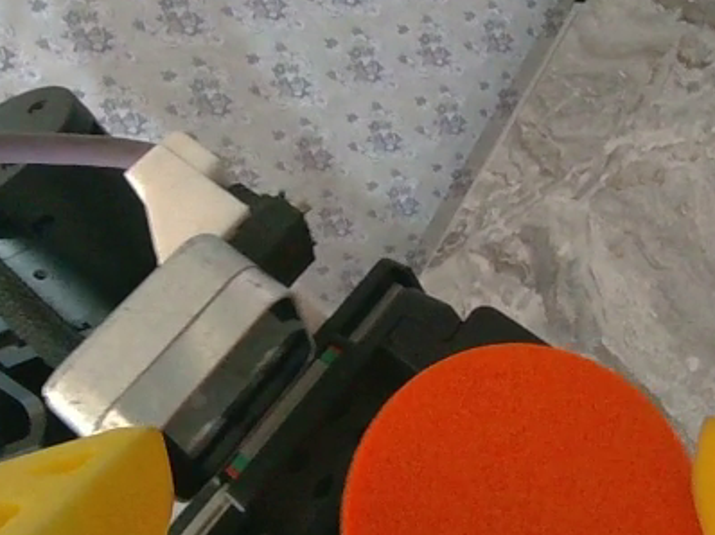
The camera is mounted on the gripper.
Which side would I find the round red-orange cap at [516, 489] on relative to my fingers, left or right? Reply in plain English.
The lateral correction needed for the round red-orange cap at [516, 489] is to the right.
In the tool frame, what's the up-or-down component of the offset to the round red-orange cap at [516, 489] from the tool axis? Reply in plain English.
In the gripper frame, the vertical correction needed to align with the round red-orange cap at [516, 489] is 0.7 cm down.
